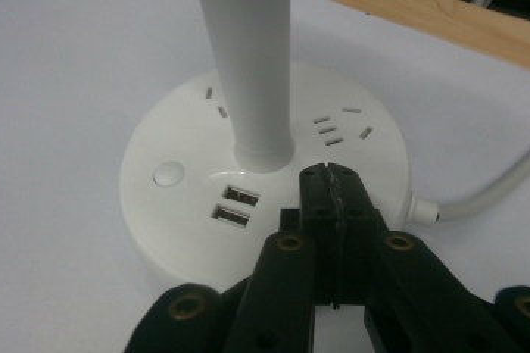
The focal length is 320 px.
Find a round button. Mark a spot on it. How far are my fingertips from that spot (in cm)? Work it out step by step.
Where the fingertips would meet: at (319, 194), depth ≈ 11.2 cm
Round button: at (168, 174), depth ≈ 12.3 cm
Ahead = object depth - fingertip depth = 12.3 - 11.2 = 1.1 cm
Right of the fingertips ≈ -5.7 cm
Down from the fingertips ≈ -0.7 cm
Total distance = √(ahead² + right² + down²) = √(1.1² + (-5.7)² + (-0.7)²) = 5.8 cm
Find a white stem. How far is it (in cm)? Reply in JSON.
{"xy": [252, 80], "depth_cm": 9.1}
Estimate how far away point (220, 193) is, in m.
0.118
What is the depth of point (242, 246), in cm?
10.7
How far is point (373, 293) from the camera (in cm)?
7.5
